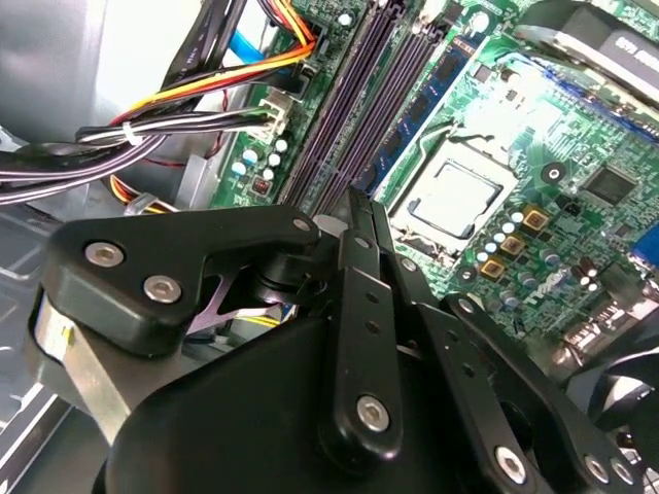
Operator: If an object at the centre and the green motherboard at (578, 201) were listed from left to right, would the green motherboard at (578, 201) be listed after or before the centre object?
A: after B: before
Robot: A
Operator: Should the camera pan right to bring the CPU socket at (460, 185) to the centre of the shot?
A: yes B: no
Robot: A
